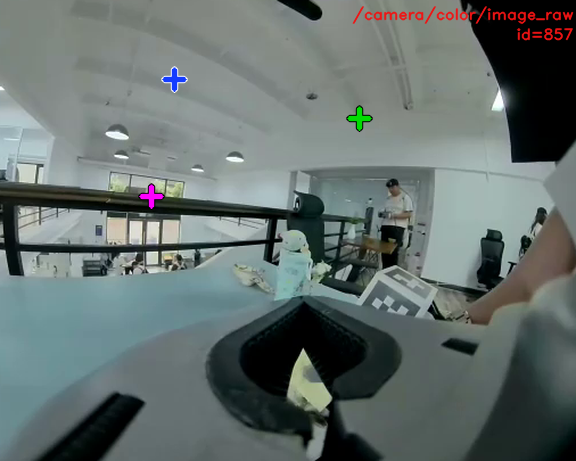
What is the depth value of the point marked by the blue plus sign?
2.41 metres.
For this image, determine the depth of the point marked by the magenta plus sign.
0.59 metres.
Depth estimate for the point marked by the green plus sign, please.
3.55 metres.
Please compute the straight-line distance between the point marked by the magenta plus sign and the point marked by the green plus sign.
4.54 metres.
